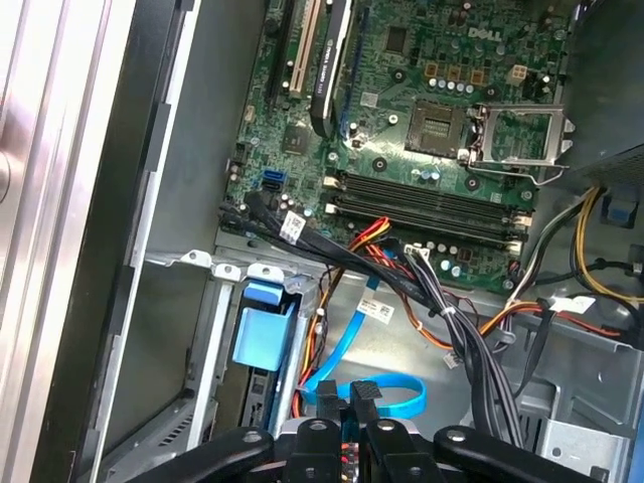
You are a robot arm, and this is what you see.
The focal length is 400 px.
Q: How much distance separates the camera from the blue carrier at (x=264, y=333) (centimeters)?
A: Somewhere near 18.7 cm.
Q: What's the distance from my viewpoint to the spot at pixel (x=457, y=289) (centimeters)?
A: The depth is 32.2 cm.
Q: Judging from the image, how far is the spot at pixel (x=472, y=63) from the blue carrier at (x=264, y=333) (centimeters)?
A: About 27.5 cm apart.
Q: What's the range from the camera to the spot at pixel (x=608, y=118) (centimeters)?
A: It's about 24.9 cm away.
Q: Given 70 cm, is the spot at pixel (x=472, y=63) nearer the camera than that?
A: yes
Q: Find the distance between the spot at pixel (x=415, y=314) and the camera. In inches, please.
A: 13.0 in from the camera.
